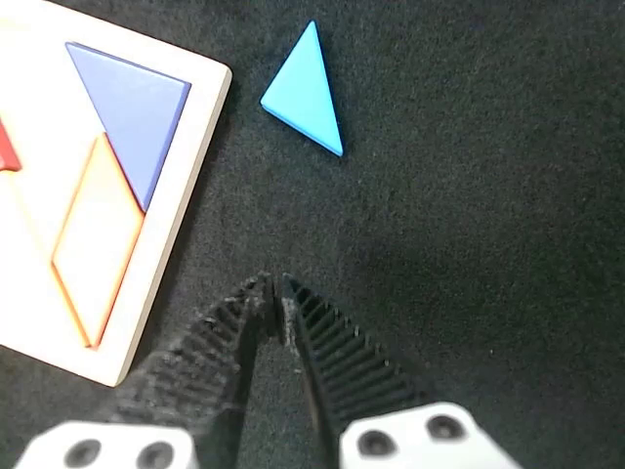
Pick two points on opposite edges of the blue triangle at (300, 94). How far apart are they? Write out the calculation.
Actual size ≈ 2.5 cm
Edge pixels: (261, 103), (329, 88)
Size in the image = √((329 − 261)² + (103 − 88)²) = 70 px
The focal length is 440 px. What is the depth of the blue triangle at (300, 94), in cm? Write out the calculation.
Depth = focal length × actual size ÷ size in the image = 440 × 2.5 ÷ 70 = 15.7 cm
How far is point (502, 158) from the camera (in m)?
0.161
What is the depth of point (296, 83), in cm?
15.5
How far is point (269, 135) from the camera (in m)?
0.163
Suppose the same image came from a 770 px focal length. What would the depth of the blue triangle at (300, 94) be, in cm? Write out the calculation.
Depth = focal length × actual size ÷ size in the image = 770 × 2.5 ÷ 70 = 27.5 cm
